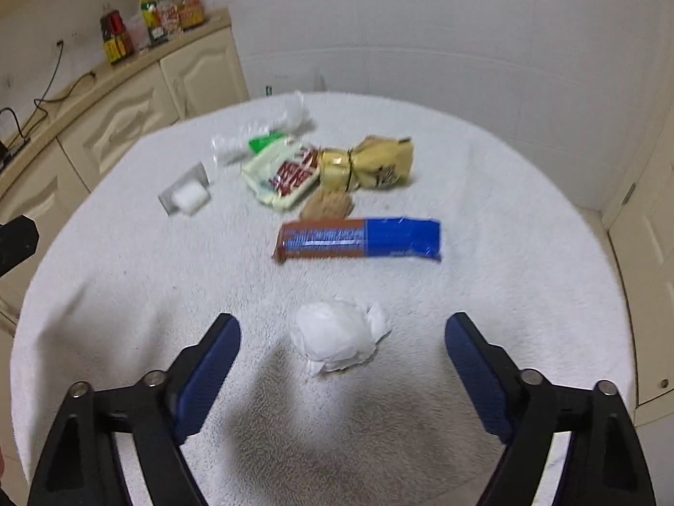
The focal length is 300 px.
- Moving at the same steady speed straight from the camera, which could the gripper reach first, the gold wrapper or the crumpled white tissue ball?
= the crumpled white tissue ball
- With only the camera's flash as light, would the crumpled white tissue ball receive more flash light than the gold wrapper?
= yes
- If someone viewed this photo upside down, would the crumpled white tissue ball look higher than the gold wrapper to them?
= yes
